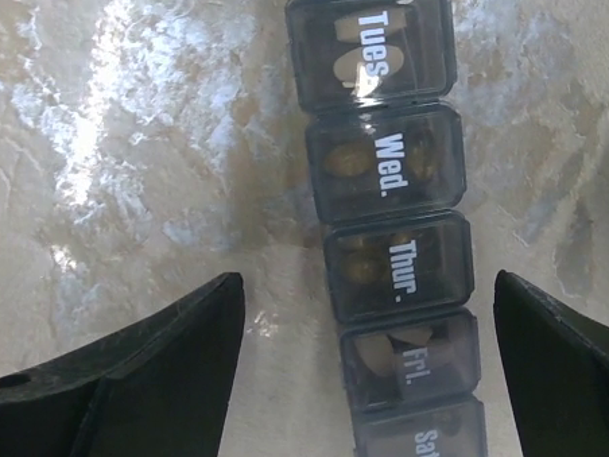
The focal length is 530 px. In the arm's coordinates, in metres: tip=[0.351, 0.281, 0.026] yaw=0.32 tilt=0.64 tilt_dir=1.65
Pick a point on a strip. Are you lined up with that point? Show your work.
Strip: at (384, 178)
Going straight down, the gripper lands at: (368, 283)
Gap right in the image ≈ 0.003 m
Gap up in the image ≈ 0.032 m
Image right, in the arm's axes = (cos(yaw), sin(yaw)) = (cos(0.32), sin(0.32)) = (0.949, 0.315)
Image up, in the arm's axes = (-sin(yaw), cos(yaw)) = (-0.315, 0.949)
Move = gap right × image right + gap up × image up = 0.003 × (0.949, 0.315) + 0.032 × (-0.315, 0.949) = (-0.007, 0.031) m
Goal = tip + move = (0.351, 0.281) + (-0.007, 0.031) = (0.344, 0.312) m
Length of the move = √((-0.007)² + 0.031²) = 0.032 m
Lined up (within 0.02 m)? 0.032 ≥ 0.02, so no
